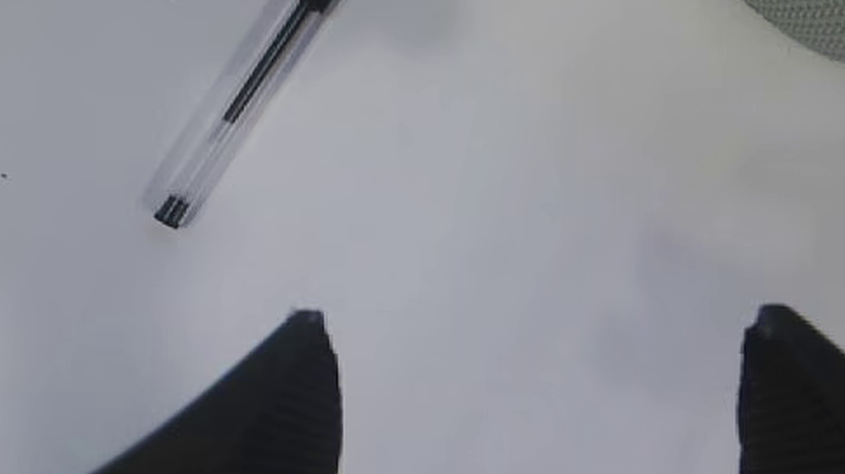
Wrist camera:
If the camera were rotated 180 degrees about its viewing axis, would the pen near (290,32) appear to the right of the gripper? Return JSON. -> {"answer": "yes"}
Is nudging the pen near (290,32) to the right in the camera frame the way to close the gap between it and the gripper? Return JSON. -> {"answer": "yes"}
